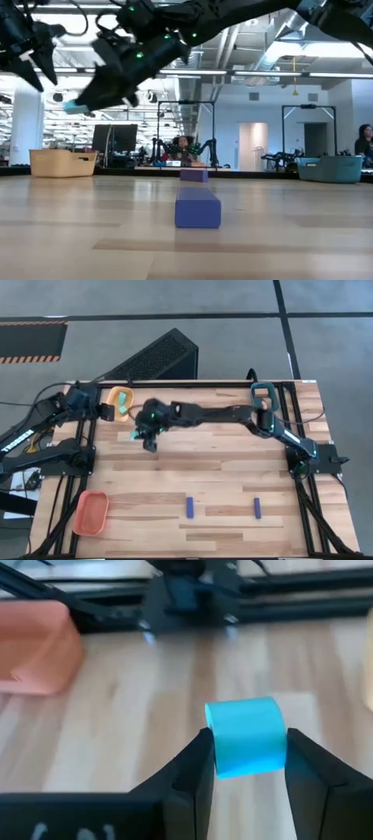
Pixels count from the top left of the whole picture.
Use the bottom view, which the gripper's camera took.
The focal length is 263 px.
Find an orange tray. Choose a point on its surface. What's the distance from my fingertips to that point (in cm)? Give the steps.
Where the fingertips would meet: pixel (244, 742), depth ≈ 10.9 cm
Orange tray: pixel (14, 643), depth ≈ 34.6 cm
Forward = object depth - fingertip depth = 34.6 - 10.9 = 23.7 cm
Right of the fingertips ≈ -28.3 cm
Down from the fingertips ≈ -9.1 cm
Distance = √(forward² + right² + down²) = √(23.7² + (-28.3)² + (-9.1)²) = 38.0 cm
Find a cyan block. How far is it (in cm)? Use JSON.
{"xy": [247, 736], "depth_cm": 10.2}
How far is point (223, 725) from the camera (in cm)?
10.4
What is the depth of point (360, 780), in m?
0.066
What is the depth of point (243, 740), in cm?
10.2
